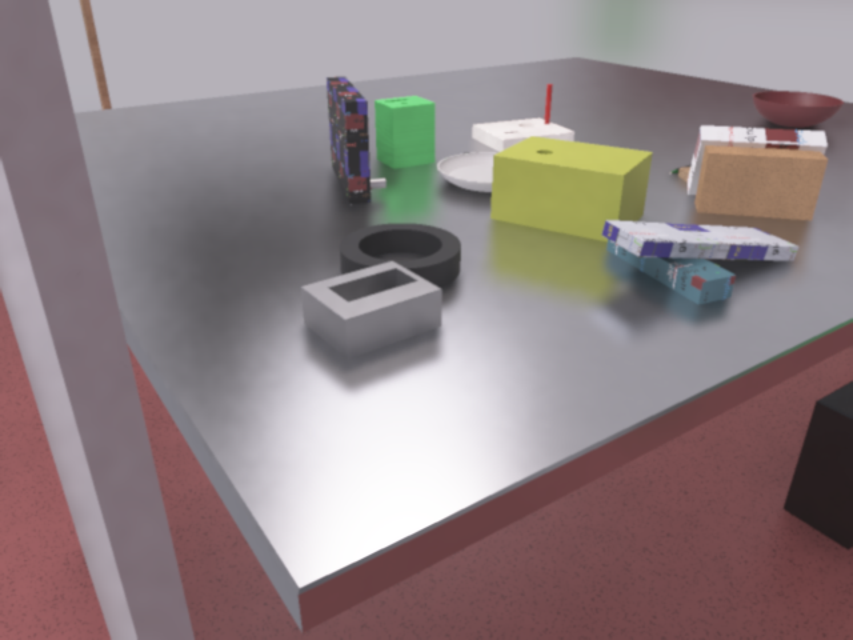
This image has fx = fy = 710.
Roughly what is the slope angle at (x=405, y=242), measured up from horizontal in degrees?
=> 90
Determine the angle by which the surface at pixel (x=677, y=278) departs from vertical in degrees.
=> 1
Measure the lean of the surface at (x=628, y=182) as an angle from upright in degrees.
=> 1
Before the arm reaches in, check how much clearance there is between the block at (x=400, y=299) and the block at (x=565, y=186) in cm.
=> 21.3
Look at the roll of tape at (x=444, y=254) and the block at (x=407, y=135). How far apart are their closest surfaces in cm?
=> 27.1
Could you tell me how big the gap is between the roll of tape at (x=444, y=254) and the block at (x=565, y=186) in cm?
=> 10.8
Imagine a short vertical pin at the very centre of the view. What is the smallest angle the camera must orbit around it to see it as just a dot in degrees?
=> 62
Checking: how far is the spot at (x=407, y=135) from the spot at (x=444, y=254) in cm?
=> 36.1
